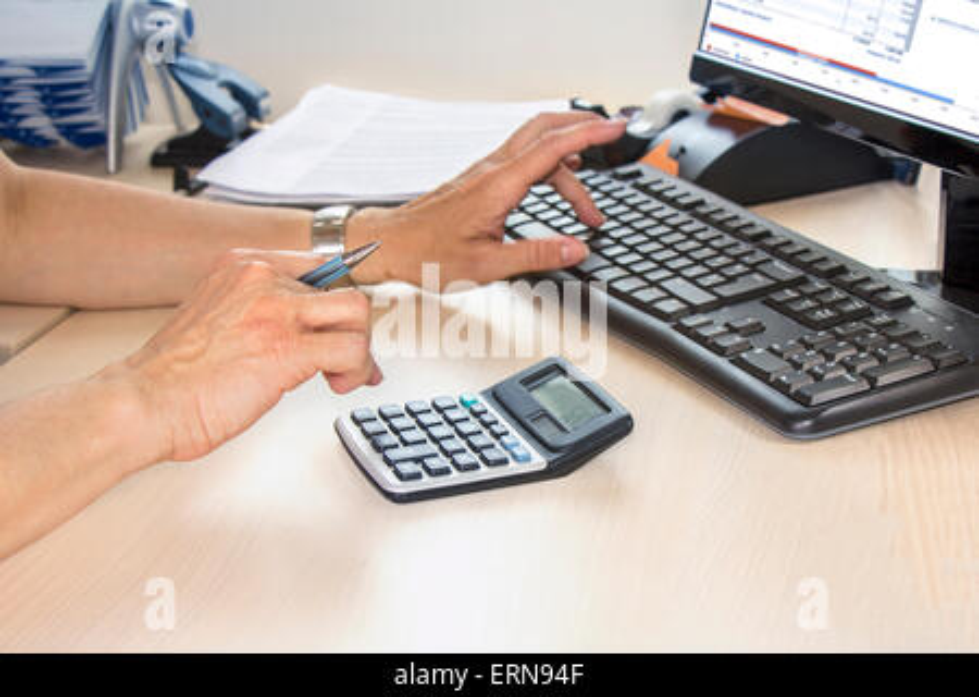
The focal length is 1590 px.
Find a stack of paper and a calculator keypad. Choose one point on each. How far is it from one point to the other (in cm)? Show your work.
Stack of paper: pixel (364, 147), depth ~ 109.0 cm
Calculator keypad: pixel (436, 443), depth ~ 73.2 cm
Difference in the image plane ~ 19.2 cm
Depth difference = 109.0 - 73.2 = 35.8 cm
Distance = sqrt(difference in the image plane**2 + depth difference**2) = sqrt(19.2**2 + 35.8**2) = 40.6 cm
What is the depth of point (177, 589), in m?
0.667
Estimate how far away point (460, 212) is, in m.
0.903
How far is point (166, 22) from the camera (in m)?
1.101
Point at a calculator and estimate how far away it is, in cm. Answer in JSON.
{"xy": [486, 434], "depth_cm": 73.6}
